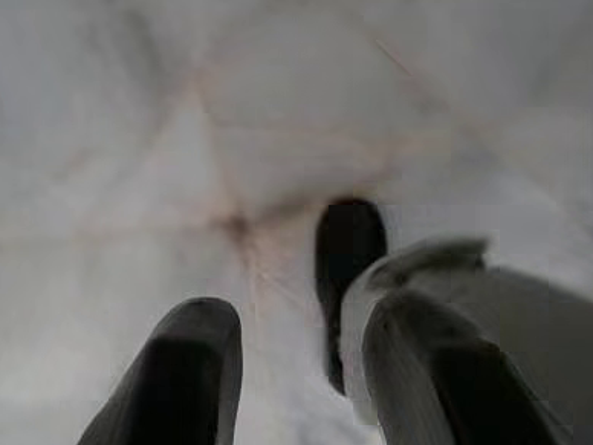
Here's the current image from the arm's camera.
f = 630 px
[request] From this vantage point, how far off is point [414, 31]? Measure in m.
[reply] 0.619 m from the camera.
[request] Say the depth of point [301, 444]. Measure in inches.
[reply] Somewhere near 25.9 in.
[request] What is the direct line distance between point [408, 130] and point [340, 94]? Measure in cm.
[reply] Around 7.6 cm, point to point.
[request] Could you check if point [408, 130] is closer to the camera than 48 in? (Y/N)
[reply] Y
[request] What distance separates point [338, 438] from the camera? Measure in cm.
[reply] Somewhere near 65.4 cm.
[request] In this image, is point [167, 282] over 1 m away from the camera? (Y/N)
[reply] N
